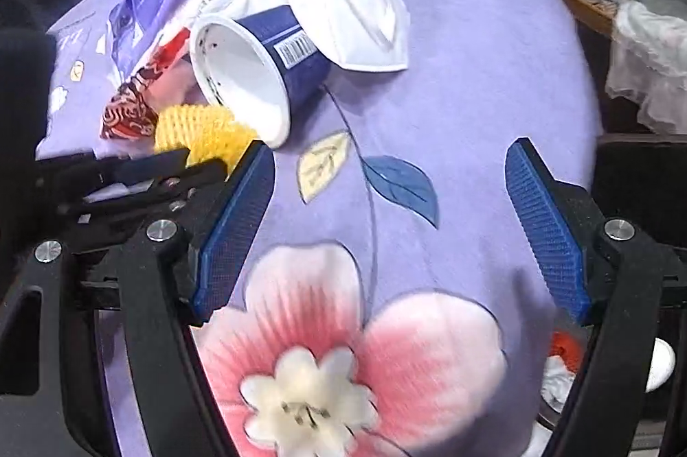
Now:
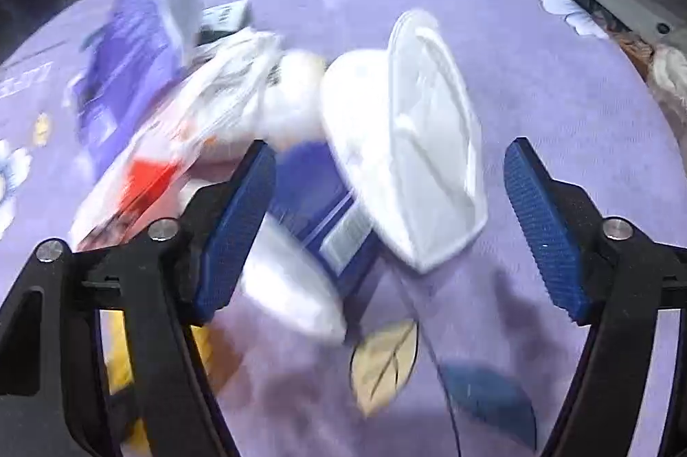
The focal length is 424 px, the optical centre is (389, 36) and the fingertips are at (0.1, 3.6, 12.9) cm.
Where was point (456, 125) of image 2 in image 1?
out of view
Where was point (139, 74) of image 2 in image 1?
out of view
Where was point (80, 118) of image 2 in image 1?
[114, 43]
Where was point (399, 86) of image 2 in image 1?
out of view
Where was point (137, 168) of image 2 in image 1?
[160, 53]
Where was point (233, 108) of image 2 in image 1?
out of view
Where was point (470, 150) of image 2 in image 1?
[389, 10]
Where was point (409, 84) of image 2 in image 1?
out of view
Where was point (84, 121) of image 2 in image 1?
[117, 45]
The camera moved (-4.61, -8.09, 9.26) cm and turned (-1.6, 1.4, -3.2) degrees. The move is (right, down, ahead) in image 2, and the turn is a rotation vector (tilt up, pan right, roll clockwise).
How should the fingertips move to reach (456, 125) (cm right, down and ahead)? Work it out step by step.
Match in image 1: out of view, so can't triangulate
Depth ≈ 18.7 cm
Right of the camera = (x - centre x) · depth / focal length = (456 - 389) · 18.7 / 424 = 3.0 cm
Down from the camera = (y - centre y) · depth / focal length = (125 - 36) · 18.7 / 424 = 3.9 cm
Offset = (right, down, depth) - fingertips = (3.0, 3.9, 18.7) - (0.1, 3.6, 12.9) = (2.9, 0.3, 5.8) cm
If I closed now, would that point be between the fingertips? no
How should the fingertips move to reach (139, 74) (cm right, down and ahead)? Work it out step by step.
Match in image 1: out of view, so can't triangulate
Depth ≈ 21.9 cm
Right of the camera ≈ -14.9 cm
Down from the camera ≈ 2.2 cm
Offset = (right, down, depth) - fingertips = (-14.9, 2.2, 21.9) - (0.1, 3.6, 12.9) = (-15.0, -1.4, 9.0) cm
If I closed now, would that point be between the fingertips? no
